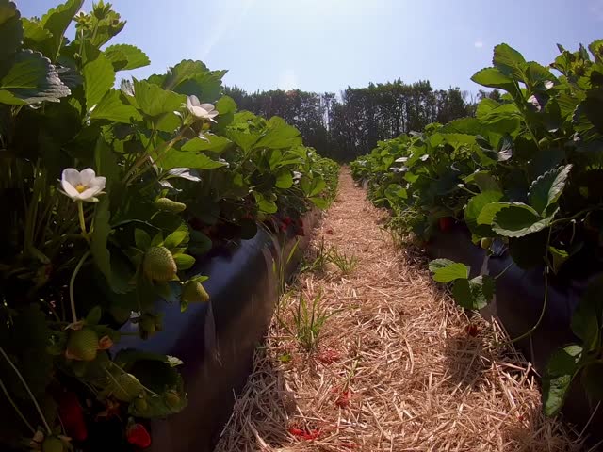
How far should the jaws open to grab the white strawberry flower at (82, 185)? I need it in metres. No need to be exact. about 0.03 metres
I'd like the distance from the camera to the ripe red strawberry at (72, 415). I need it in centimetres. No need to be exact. about 48 centimetres
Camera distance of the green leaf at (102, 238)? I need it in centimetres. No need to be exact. about 45 centimetres
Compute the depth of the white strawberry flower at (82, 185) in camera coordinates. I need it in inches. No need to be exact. about 17 inches
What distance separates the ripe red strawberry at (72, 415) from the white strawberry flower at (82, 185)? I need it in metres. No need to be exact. about 0.17 metres
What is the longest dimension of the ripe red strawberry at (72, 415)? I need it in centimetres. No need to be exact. about 4 centimetres
